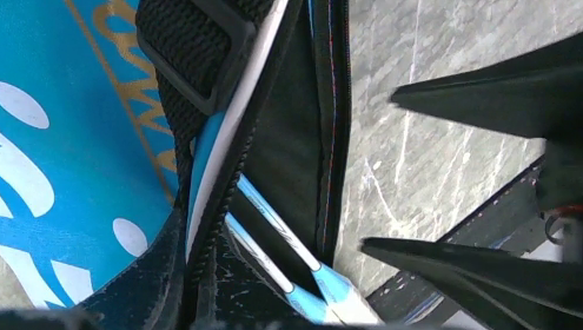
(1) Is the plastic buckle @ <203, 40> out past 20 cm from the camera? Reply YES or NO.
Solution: NO
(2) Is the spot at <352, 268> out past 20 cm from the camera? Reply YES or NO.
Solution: YES
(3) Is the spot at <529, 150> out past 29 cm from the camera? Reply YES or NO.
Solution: YES
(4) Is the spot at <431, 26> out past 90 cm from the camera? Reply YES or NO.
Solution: NO
